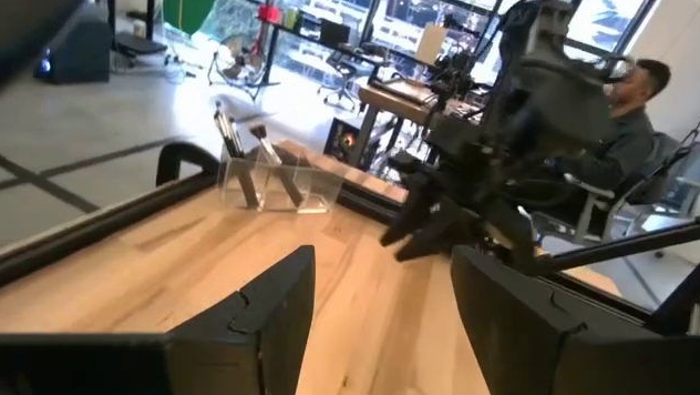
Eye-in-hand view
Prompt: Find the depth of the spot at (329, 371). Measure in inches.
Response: around 13.2 in

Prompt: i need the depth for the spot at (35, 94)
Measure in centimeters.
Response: around 247.6 cm

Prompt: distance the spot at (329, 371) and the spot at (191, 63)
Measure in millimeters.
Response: around 4274 mm

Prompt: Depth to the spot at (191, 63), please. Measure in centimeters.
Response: around 390.5 cm

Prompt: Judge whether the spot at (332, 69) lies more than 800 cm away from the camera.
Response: no

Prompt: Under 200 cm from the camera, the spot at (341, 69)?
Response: no

